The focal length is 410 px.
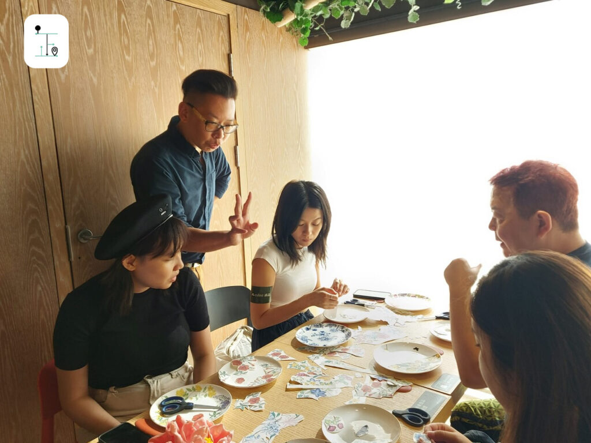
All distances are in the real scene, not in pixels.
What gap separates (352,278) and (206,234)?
170 cm

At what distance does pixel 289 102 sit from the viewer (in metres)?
3.04

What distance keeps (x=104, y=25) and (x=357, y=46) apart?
1.73 meters

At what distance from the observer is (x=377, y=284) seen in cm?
313

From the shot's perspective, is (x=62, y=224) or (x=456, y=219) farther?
(x=456, y=219)

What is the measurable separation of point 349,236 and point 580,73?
5.81 feet

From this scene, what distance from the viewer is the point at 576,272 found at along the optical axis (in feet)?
2.28

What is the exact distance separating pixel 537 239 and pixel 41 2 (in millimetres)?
2063

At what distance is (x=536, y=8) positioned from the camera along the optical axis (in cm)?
229

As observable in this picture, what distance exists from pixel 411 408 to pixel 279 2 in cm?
253

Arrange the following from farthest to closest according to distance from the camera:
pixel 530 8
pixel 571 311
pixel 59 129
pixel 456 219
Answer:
pixel 456 219
pixel 530 8
pixel 59 129
pixel 571 311

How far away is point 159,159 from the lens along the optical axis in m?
1.80

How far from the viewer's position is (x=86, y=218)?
189 centimetres

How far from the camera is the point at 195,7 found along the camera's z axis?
2297 mm

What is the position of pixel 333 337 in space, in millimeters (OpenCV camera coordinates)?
(135, 415, 1482)

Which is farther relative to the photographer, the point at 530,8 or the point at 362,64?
the point at 362,64

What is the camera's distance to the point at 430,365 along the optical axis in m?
1.25

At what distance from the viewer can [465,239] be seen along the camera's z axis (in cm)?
271

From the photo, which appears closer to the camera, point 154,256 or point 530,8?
point 154,256

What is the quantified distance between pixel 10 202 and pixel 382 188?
2251mm

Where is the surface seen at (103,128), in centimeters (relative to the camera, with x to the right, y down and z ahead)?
(-90, -44, 195)

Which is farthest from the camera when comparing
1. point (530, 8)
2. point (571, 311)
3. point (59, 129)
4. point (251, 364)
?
point (530, 8)

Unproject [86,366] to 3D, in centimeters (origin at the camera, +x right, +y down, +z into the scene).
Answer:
(-65, 45, 128)
